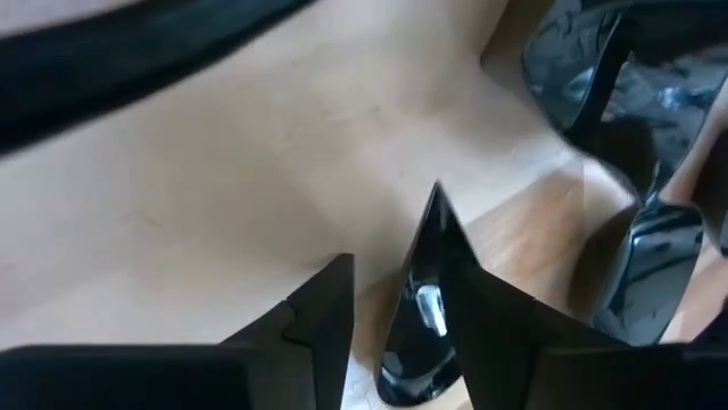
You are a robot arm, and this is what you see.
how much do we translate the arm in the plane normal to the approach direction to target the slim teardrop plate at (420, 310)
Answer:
Right 6 mm / down 12 mm
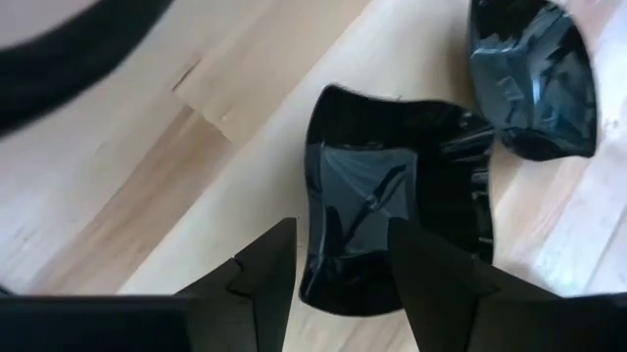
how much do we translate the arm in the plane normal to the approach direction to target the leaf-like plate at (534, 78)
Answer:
Right 108 mm / up 49 mm
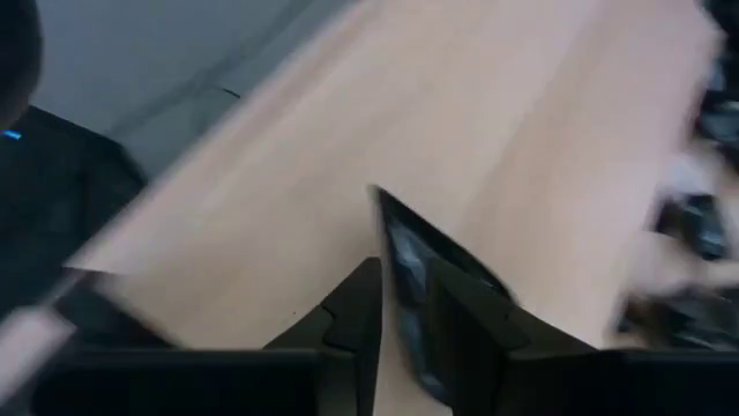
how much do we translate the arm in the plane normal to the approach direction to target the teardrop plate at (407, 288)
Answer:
Right 2 mm / down 12 mm
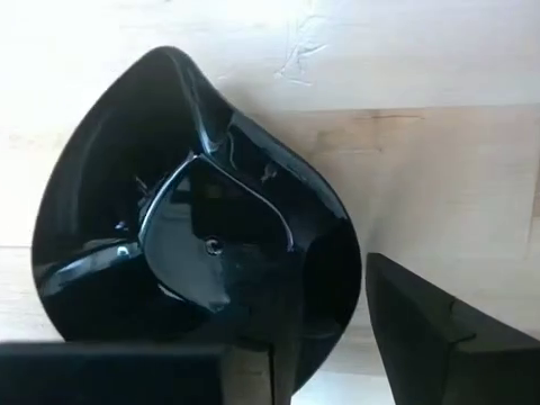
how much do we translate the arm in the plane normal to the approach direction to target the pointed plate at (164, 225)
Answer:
Left 45 mm / up 18 mm
